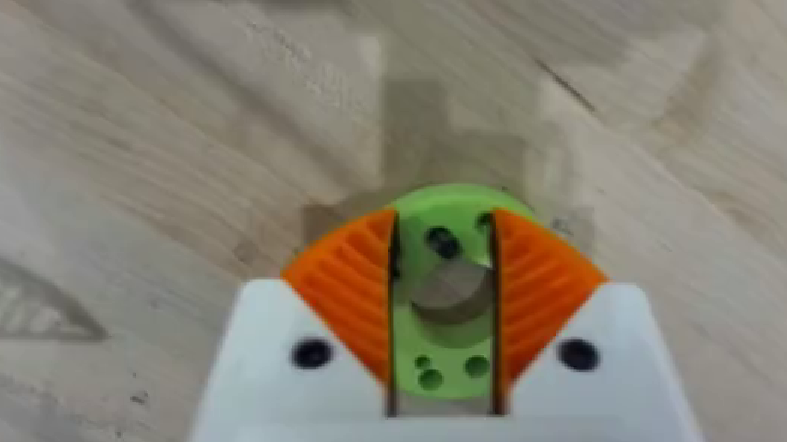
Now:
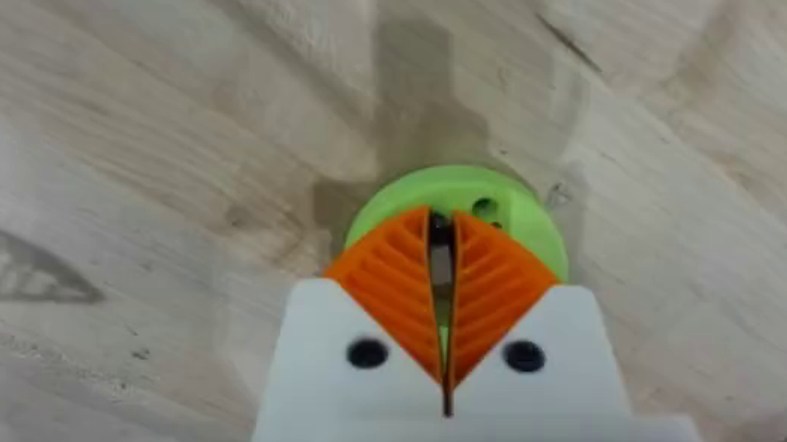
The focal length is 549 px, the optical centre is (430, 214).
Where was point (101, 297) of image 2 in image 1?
[105, 335]
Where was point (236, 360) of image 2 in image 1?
hidden
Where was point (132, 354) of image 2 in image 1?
[131, 397]
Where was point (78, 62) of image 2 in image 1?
[105, 100]
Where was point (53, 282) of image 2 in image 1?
[58, 318]
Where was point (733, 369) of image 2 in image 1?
[746, 416]
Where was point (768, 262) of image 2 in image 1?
[770, 301]
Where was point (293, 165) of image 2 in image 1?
[302, 200]
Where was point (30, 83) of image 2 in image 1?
[58, 119]
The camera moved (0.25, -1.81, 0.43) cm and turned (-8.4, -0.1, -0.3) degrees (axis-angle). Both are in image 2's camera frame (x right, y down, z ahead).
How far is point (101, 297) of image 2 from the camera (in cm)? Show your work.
Same point in image 1: (105, 335)
Lens distortion: small
Corrected for the turn = (105, 335) rotated by (8.4, 0.1, 0.3) degrees = (113, 251)
Parallax in y = 251 − 297 = -46 px
Pixels from centre = 251 − 214 = 37 px
Depth = (focal length × move down − pixels from centre × move ahead) / parallax = (549 × (-1.81) − 37 × 0.43) / (-46) = (-993.69 − 15.91) / (-46) = -1009.6 / (-46) = 21.9 cm
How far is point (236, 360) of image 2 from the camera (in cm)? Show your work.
Same point in image 1: hidden, so can't triangulate
Depth by eye ≈ 24.4 cm
